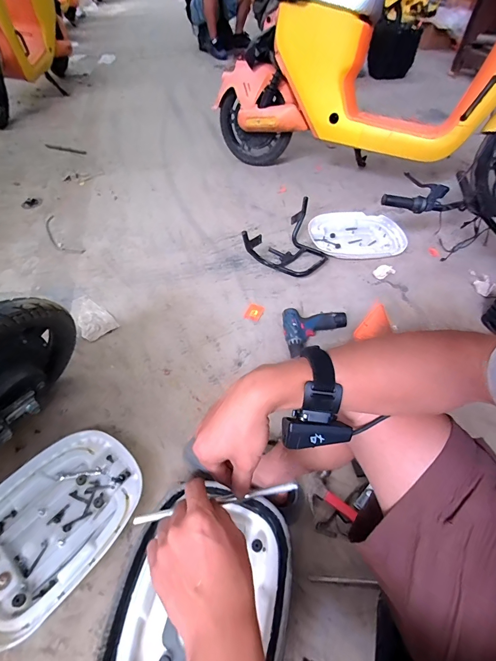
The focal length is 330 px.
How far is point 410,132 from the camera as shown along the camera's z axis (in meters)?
1.275

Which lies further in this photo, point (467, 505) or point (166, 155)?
point (166, 155)

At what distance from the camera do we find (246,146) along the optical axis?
1625mm

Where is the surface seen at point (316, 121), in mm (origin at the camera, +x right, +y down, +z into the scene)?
(285, -866, 1363)

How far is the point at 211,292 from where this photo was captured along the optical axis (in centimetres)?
109.3

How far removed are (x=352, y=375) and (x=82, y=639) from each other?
670 mm

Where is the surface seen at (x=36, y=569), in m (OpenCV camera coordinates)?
(-0.396, 0.447, 0.614)

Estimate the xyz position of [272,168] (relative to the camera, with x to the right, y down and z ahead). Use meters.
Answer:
(0.126, -0.826, 1.669)

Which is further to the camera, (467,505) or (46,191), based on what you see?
(46,191)

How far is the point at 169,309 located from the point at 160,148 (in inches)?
46.88

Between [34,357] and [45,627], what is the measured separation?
488 millimetres

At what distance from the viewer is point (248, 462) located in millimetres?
326

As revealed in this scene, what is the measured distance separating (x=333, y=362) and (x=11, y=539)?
0.740 metres

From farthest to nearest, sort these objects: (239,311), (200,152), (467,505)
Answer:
(200,152) > (239,311) > (467,505)

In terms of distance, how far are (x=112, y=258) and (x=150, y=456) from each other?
75.2 cm

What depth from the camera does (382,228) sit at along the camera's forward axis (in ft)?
4.207

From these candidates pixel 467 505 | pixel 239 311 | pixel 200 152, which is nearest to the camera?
pixel 467 505

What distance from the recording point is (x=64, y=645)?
55.9 cm

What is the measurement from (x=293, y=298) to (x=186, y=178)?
882 mm

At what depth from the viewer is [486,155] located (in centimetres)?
125.6

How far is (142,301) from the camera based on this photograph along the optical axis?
1.061 m

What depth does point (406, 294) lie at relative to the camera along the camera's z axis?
110.2 centimetres

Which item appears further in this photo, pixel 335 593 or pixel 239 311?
pixel 239 311
